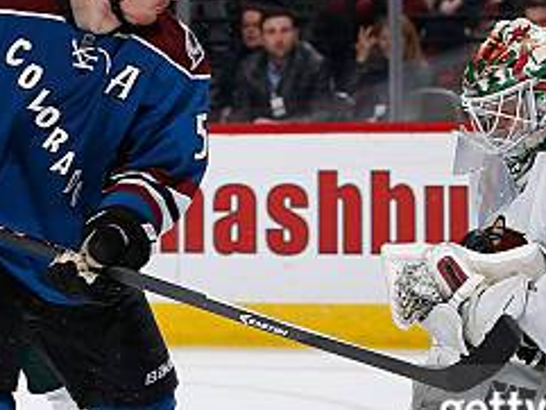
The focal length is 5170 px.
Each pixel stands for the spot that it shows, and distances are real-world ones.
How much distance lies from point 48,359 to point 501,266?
0.84 m

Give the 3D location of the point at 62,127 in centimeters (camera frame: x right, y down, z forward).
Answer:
(-30, -11, 741)

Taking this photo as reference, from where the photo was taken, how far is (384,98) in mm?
16958

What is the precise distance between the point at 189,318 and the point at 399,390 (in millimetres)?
2395

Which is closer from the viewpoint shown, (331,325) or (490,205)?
(490,205)

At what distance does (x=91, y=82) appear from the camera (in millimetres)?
7379

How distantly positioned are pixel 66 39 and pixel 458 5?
9797 mm

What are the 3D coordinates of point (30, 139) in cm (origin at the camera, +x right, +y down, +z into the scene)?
(-35, -9, 742)

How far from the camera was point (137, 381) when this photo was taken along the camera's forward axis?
7.59 m

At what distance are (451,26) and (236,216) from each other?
1.03m

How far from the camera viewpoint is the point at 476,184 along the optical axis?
7793 mm

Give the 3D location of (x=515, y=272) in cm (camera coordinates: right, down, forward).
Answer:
(34, 9, 720)

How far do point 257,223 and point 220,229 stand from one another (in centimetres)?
12

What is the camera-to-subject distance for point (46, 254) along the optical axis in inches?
288

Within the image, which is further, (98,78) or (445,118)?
(445,118)

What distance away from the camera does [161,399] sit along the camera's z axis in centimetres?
768

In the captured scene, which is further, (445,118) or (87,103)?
(445,118)

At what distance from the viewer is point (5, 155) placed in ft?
24.5

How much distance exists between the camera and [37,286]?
7.50m

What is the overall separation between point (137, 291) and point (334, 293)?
8887 millimetres

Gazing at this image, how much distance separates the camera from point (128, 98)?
7441 mm
